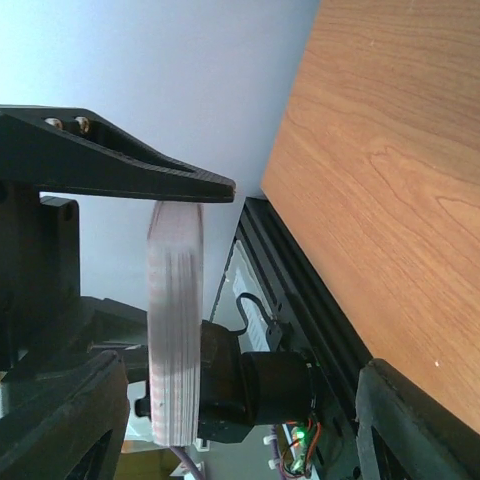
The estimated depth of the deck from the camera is 9.7 centimetres.
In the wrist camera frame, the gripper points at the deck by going up.
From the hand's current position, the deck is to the left.
